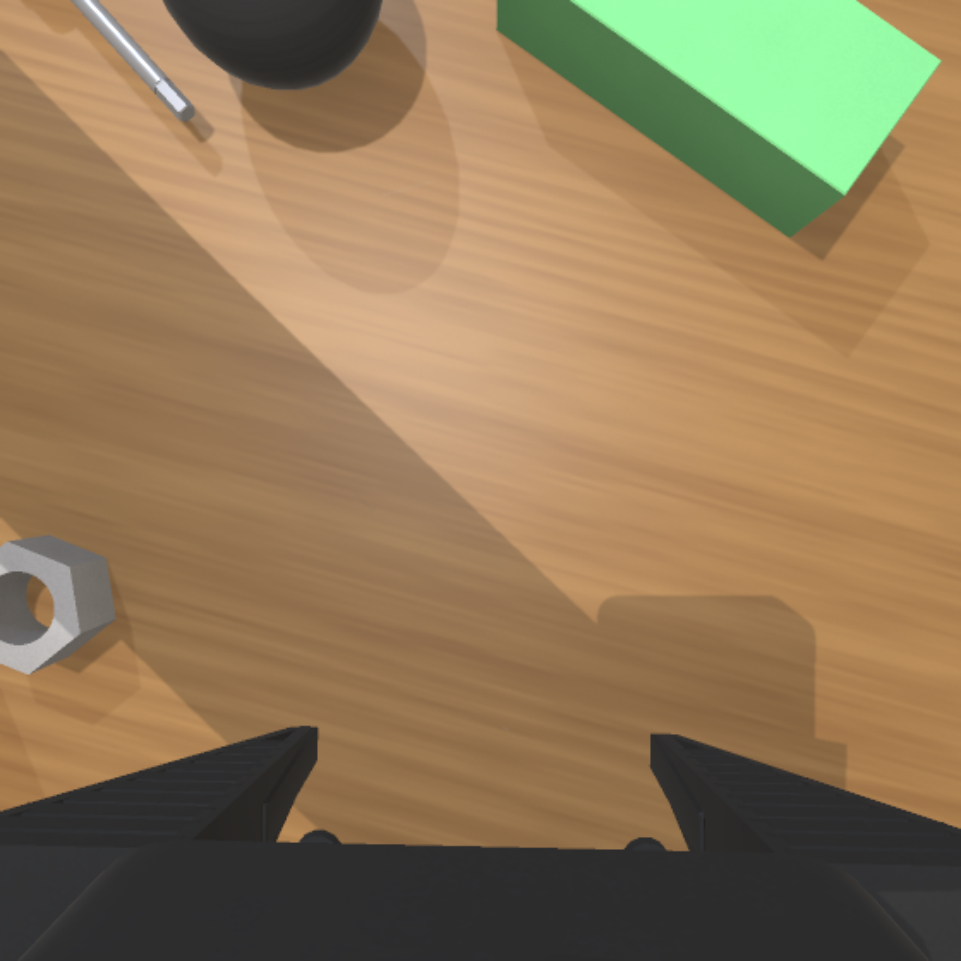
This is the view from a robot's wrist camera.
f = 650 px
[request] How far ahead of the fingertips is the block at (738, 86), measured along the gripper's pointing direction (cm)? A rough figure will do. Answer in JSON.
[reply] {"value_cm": 3}
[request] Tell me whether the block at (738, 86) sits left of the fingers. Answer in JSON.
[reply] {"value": false}
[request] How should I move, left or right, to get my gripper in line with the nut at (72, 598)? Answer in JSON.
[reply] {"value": "left"}
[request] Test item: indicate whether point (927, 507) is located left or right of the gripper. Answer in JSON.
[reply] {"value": "right"}
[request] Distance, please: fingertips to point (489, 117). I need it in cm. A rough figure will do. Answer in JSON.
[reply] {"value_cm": 17}
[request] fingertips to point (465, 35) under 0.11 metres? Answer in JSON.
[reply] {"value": false}
